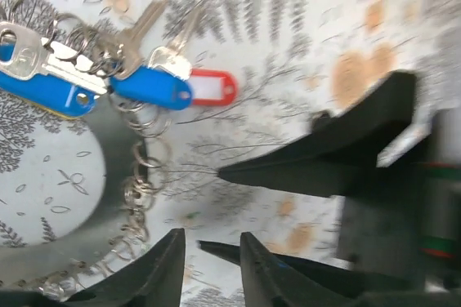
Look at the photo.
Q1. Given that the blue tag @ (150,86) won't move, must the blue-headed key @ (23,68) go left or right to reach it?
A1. Right.

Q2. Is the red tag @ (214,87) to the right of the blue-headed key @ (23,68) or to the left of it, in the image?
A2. Right.

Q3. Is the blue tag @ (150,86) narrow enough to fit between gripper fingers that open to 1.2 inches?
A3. Yes.

